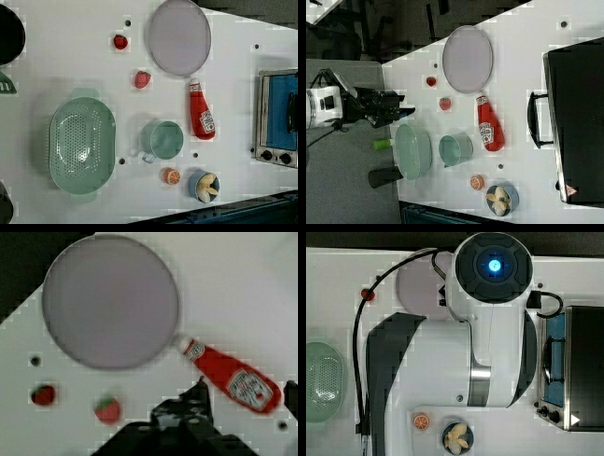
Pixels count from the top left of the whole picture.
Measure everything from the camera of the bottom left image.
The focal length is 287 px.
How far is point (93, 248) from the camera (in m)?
0.504
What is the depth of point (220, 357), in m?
0.504
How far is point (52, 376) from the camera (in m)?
0.535
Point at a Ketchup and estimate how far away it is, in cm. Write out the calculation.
Position in the image: (230, 376)
Endpoints: (223, 392), (240, 362)
Apparent size = sqrt((240 - 223)^2 + (392 - 362)^2) = 34 px
True size: about 6.0 cm
Depth = focal length * true size / apparent size = 287 * 6.0 / 34 = 50.6 cm
